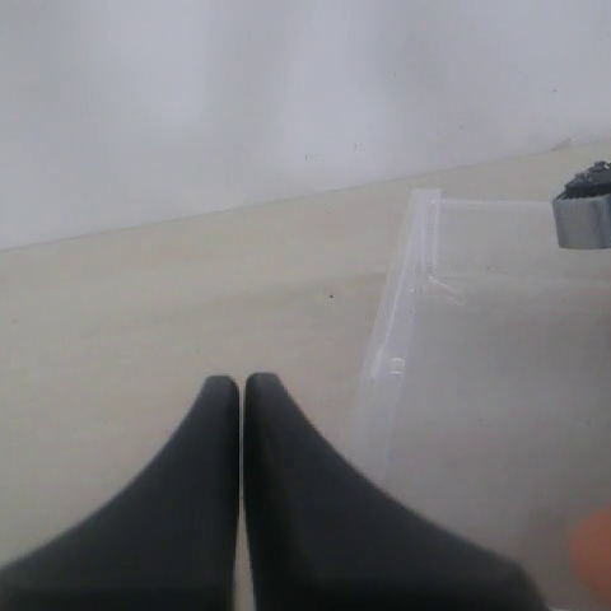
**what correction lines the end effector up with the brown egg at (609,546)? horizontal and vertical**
right by 14 centimeters / down by 10 centimeters

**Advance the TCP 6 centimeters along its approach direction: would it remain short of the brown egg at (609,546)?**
yes

